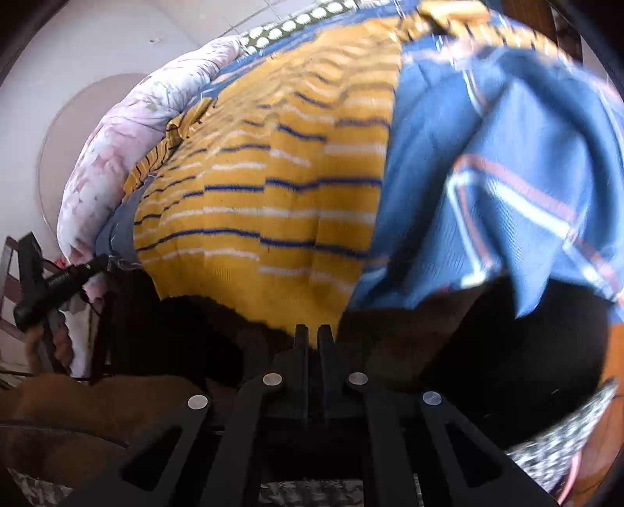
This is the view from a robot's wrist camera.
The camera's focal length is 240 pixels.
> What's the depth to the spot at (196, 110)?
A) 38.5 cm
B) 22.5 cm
A
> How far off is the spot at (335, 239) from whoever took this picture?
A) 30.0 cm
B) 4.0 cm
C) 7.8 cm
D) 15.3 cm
D
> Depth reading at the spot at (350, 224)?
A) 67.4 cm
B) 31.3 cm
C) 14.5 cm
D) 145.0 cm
C
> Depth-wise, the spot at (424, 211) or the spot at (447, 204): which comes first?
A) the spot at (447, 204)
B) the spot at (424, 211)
A
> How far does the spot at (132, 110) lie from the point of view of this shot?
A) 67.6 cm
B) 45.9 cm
B
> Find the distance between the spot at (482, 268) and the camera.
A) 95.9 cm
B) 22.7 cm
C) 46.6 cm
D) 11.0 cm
D
